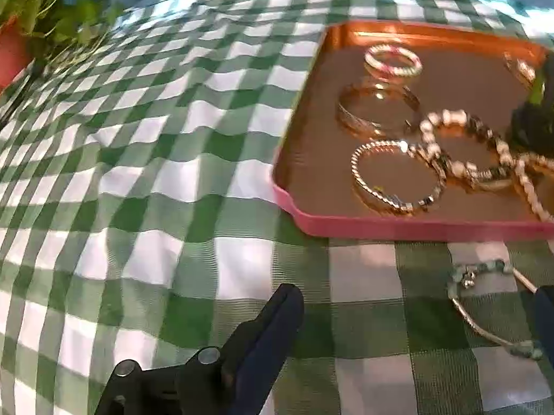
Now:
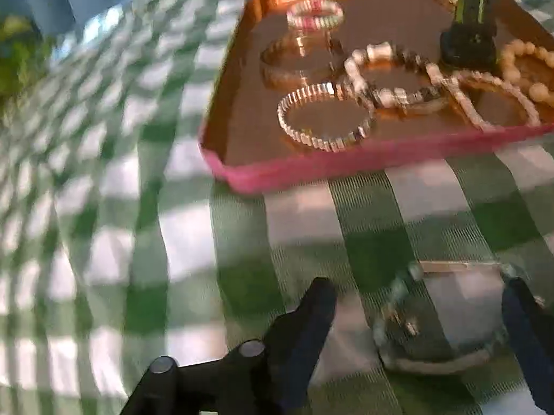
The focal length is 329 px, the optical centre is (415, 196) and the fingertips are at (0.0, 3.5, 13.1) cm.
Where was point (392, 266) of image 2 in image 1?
[444, 336]
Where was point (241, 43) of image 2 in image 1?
[318, 72]
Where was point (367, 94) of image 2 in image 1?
[439, 160]
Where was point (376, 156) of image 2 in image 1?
[441, 227]
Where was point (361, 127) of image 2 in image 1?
[431, 196]
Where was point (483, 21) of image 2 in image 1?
out of view
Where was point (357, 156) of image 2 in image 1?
[423, 223]
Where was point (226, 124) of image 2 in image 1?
[296, 156]
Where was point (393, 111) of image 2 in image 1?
[461, 182]
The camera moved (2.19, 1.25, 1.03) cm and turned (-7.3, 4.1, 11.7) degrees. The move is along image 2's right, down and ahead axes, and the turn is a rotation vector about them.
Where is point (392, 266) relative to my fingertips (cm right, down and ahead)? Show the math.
Same point in image 1: (444, 336)
Lens distortion: small
Corrected for the turn = (444, 336) rotated by (7.3, -4.1, -11.7) degrees = (442, 282)
Disparity in x = 442 − 392 = 50 px
Pixels from centre = 442 − 415 = 27 px
Depth = (focal length × move right − pixels from centre × move ahead) / disparity = (329 × 2.19 − 27 × 1.03) / 50 = (720.51 − 27.81) / 50 = 692.7 / 50 = 13.9 cm
Right of the camera = (x − centre x) × depth / focal length = (392 − 415) × 13.9 / 329 = -1.0 cm
Down from the camera = (y − centre y) × depth / focal length = (266 − 196) × 13.9 / 329 = 3.0 cm
From the fingertips = (right, down, depth) − fingertips = (-1.0, 3.0, 13.9) − (0.0, 3.5, 13.1) = (-1.0, -0.5, 0.8) cm
Would the fingertips close on that exact spot? maybe
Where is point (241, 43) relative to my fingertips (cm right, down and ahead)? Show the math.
Same point in image 1: (318, 72)
Lens distortion: too large to triangulate
Depth by eye ≈ 21.3 cm
Right of the camera ≈ -13.7 cm
Down from the camera ≈ -12.1 cm
From the fingertips = (right, down, depth) − fingertips = (-13.7, -12.1, 21.3) − (0.0, 3.5, 13.1) = (-13.7, -15.6, 8.2) cm
Would the fingertips close on that exact spot? no
